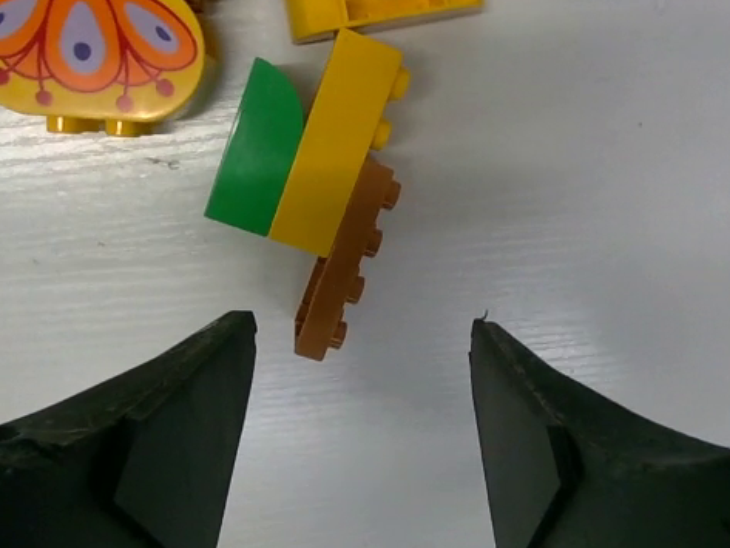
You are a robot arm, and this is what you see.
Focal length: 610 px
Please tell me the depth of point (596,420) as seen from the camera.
about 83 millimeters
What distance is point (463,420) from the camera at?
about 234 millimeters
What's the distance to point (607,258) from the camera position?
about 223 millimeters
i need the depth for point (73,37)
about 159 millimeters
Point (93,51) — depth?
about 160 millimeters
